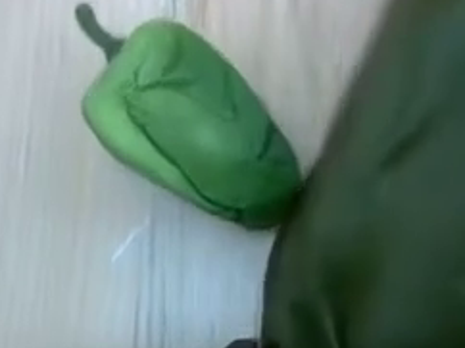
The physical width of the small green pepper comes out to 2.4 centimeters.
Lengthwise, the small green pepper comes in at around 3.7 centimeters.
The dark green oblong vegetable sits 8.8 centimeters from the camera.
